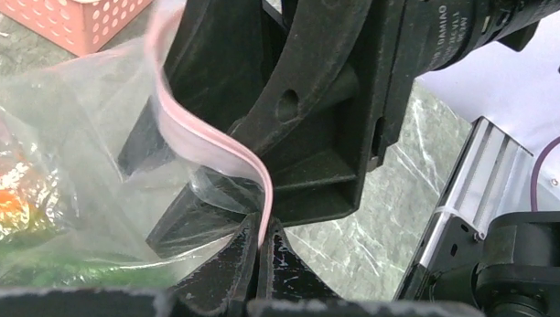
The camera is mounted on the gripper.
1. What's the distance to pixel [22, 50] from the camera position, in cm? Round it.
around 37 centimeters
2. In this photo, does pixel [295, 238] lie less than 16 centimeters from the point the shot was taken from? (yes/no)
no
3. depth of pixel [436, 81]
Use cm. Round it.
around 56 centimeters
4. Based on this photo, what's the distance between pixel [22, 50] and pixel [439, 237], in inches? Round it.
around 18 inches
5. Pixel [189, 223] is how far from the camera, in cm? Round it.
around 14 centimeters
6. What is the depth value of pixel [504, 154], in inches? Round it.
around 21 inches
